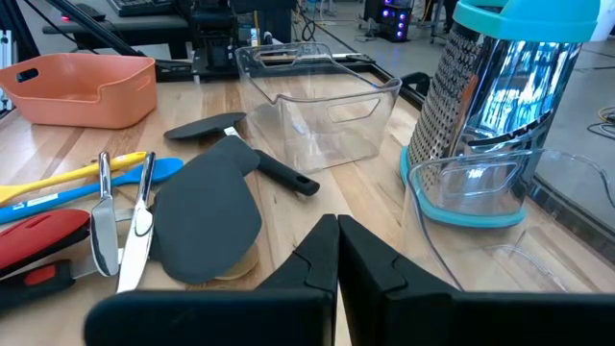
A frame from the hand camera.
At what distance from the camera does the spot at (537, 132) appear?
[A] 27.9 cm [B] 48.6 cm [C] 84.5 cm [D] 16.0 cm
A
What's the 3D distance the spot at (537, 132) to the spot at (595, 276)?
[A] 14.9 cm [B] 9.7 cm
A
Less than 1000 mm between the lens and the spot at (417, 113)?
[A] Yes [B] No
A
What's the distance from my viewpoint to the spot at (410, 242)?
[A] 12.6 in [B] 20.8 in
A
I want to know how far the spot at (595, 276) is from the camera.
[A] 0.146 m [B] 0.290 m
B
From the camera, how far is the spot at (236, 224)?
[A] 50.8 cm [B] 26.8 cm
B
